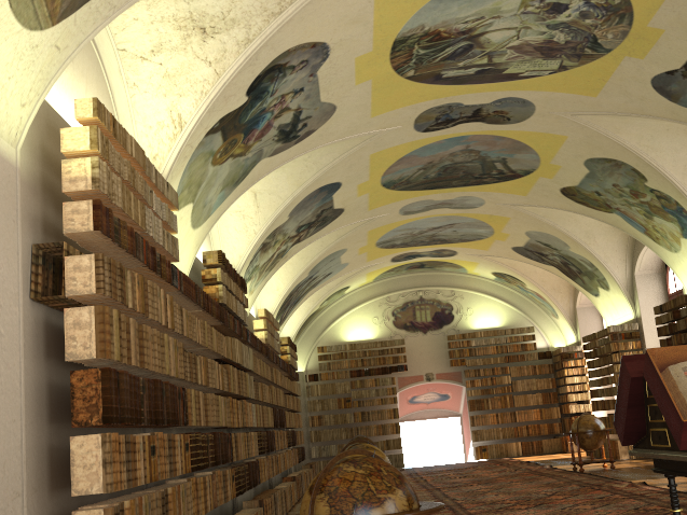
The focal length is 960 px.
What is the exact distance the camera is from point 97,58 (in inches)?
459

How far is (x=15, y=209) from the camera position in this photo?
8.02 m

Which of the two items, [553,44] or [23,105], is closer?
[23,105]

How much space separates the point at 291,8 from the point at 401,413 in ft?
96.6

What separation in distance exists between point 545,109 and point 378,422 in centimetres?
2100

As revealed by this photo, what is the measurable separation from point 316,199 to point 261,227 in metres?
1.76

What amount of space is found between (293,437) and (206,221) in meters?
15.5

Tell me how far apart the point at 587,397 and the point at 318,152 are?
20121 mm

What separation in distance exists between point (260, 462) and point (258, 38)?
1057cm

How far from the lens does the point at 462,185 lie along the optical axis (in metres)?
24.7

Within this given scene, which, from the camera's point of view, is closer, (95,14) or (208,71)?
(95,14)

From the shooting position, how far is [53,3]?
7.84m

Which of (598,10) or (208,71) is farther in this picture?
(598,10)

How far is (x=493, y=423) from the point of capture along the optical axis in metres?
36.4

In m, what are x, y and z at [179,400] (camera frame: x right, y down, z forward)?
(-1.96, 1.71, 11.59)

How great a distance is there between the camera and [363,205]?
24.4 metres

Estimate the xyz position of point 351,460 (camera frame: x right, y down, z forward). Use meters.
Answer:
(0.06, 1.51, 7.17)

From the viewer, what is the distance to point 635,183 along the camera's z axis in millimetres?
21382

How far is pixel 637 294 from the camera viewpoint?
28.0 meters

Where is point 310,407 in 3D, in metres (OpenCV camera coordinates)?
(-1.26, 5.71, 36.66)

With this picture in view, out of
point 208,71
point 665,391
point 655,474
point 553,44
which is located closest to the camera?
point 665,391

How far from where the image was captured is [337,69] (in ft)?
47.8

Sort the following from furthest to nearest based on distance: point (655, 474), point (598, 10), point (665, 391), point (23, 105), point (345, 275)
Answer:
point (345, 275)
point (655, 474)
point (598, 10)
point (23, 105)
point (665, 391)
